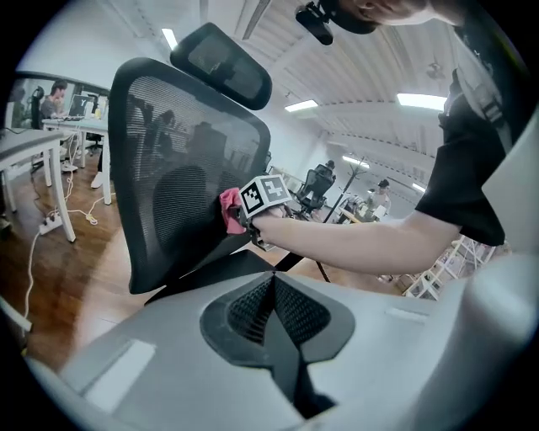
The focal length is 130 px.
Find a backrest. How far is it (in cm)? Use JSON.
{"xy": [184, 144], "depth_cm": 22.2}
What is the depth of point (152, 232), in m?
0.202
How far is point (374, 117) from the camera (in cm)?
159.2
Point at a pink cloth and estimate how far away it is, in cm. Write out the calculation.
Position in the image: (231, 201)
Endpoints: (228, 190), (235, 234)
Size in pixels = √((235 - 228)² + (234 - 190)²) = 45 px
Physical size ≈ 13.0 cm
Depth = focal length · physical size / size in pixels = 130 · 13.0 / 45 = 37.6 cm
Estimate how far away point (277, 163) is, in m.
3.916
